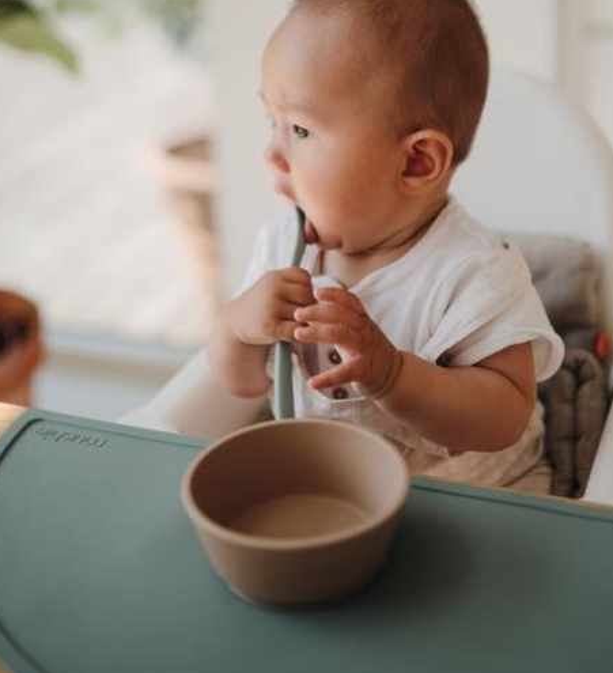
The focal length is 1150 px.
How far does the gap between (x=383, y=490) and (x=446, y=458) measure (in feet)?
0.79

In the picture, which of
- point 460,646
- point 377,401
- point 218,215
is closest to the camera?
point 460,646

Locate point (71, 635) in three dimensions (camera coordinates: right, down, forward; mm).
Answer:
(-114, 145, 563)

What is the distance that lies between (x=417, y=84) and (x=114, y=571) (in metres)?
0.36

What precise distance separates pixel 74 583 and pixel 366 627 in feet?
0.51

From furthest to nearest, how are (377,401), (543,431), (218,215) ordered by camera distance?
(218,215) → (543,431) → (377,401)

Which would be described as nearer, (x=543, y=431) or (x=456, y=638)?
(x=456, y=638)

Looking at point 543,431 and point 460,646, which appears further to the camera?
point 543,431

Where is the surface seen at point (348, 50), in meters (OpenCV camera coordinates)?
(0.03, -0.18, 0.72)

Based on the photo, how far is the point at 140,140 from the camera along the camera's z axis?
2496 millimetres

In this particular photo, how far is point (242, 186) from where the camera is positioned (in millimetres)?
1833

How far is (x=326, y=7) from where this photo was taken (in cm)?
74

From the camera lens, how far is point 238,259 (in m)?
1.92

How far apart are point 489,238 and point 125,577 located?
0.40 metres

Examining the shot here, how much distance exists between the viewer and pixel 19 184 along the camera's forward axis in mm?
2476

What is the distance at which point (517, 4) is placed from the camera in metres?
1.63

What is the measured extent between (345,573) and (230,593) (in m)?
0.07

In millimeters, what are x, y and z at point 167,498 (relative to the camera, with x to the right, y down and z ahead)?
(-79, 92, 659)

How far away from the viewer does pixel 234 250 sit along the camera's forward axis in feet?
6.29

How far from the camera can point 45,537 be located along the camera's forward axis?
63 centimetres

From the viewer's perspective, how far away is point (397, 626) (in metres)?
0.56

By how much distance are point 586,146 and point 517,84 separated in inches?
3.3

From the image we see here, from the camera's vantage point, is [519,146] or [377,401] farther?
[519,146]
